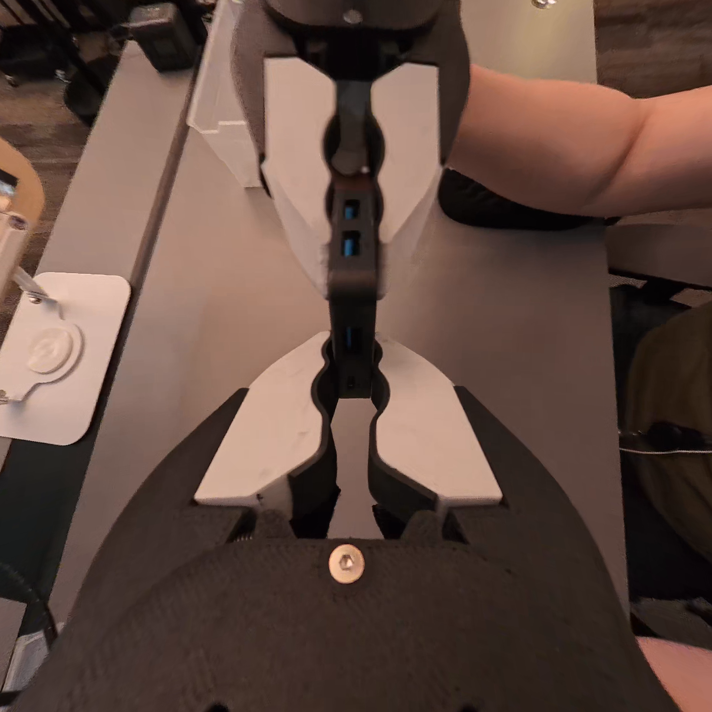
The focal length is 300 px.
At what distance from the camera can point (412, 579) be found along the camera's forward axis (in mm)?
48

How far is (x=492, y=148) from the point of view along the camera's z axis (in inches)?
9.82

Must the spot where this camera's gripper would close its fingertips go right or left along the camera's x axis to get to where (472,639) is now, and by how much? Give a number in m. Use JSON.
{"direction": "right", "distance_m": 0.017}

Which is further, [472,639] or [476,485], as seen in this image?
[476,485]

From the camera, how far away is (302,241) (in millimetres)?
113

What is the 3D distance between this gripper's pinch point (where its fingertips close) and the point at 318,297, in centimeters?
24.2

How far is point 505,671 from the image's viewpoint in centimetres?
3.9

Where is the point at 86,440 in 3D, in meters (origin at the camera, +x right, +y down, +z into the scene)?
(-0.330, 0.104, 0.365)

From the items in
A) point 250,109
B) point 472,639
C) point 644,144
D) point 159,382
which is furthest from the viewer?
point 159,382

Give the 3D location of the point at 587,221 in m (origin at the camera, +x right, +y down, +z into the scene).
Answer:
(0.273, -0.159, 0.352)

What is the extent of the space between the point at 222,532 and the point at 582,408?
0.359m

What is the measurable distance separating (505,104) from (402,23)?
0.167 metres

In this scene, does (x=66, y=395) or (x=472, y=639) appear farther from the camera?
(x=66, y=395)

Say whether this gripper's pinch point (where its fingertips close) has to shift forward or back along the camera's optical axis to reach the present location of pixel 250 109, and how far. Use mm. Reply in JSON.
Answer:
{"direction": "back", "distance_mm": 32}

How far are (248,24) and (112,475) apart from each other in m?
0.433

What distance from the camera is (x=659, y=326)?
418mm

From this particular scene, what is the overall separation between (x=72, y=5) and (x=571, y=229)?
281.1 centimetres

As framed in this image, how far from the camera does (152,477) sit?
6.8 cm

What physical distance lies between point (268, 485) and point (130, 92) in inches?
29.06

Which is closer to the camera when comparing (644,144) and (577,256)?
(644,144)

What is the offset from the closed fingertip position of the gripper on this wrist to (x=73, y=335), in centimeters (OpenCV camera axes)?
(-37.2, -1.9, 25.0)

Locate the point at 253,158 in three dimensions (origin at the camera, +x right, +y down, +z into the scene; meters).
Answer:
(-0.127, -0.245, 0.371)

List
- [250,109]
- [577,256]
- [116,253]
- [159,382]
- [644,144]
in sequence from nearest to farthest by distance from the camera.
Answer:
[250,109], [644,144], [577,256], [159,382], [116,253]

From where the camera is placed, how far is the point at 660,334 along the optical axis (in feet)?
1.227

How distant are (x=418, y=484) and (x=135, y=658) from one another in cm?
5.2

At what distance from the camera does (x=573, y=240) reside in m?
0.350

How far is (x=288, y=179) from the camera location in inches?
4.32
